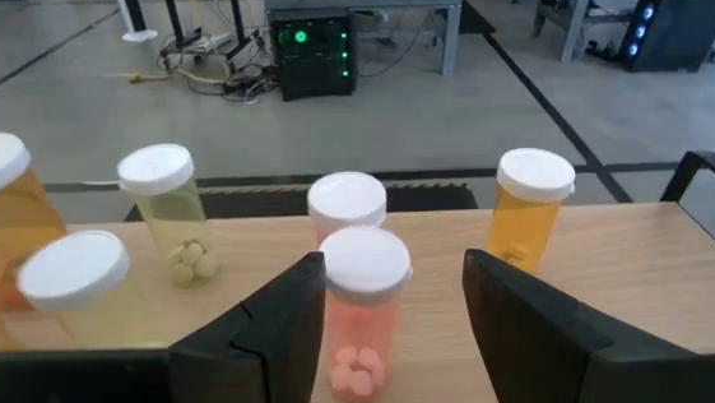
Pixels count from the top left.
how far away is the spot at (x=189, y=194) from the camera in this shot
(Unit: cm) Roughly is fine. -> 16
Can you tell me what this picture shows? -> A black two-fingered gripper is positioned around a pink pill bottle on a wooden table, with other yellow, orange and pink pill bottles nearby and computers on a grey floor in the background.
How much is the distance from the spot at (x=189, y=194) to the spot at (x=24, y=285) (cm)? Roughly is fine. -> 6
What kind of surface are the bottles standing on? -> A light wooden tabletop
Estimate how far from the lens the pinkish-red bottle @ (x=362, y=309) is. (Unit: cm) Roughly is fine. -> 12
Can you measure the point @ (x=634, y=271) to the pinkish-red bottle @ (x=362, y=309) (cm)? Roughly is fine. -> 15
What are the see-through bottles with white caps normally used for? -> Holding pills or medicine
